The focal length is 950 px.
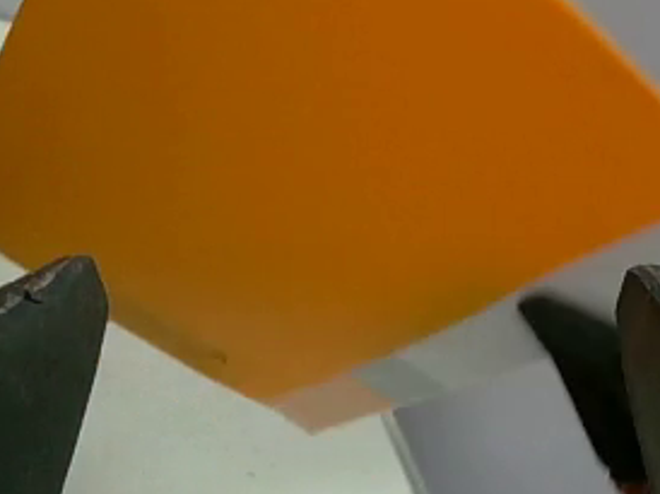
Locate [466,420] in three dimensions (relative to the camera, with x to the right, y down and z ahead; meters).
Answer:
(0.135, 0.169, 0.936)

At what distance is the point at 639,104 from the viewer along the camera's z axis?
0.28 metres

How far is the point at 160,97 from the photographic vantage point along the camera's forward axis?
0.32 meters

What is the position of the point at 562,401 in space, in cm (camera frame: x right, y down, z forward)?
(21.7, 14.3, 88.2)

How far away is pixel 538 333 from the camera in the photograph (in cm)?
36.6

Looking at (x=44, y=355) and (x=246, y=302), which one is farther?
(x=246, y=302)

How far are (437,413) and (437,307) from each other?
1.970ft

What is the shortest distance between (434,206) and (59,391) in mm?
210

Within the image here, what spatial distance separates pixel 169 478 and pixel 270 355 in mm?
303

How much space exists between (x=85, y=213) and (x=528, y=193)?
0.17 m

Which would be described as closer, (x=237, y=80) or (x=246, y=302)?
(x=237, y=80)

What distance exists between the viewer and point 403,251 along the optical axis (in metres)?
0.35

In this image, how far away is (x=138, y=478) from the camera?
2.210ft

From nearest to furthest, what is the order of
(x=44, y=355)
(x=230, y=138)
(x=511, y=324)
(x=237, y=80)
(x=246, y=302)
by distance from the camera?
(x=44, y=355) < (x=237, y=80) < (x=230, y=138) < (x=511, y=324) < (x=246, y=302)

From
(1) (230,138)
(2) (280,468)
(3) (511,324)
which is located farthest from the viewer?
(2) (280,468)

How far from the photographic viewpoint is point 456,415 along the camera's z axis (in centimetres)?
94.3

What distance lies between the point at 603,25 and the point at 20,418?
0.81 m

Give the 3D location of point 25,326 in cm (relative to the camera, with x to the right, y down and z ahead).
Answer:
(-3.9, 1.0, 12.5)

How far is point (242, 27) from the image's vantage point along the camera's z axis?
289 mm

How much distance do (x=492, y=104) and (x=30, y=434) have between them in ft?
0.66

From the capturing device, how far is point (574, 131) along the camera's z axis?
0.29 meters

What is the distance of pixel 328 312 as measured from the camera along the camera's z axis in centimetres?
39.0

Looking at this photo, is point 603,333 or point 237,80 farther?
point 603,333
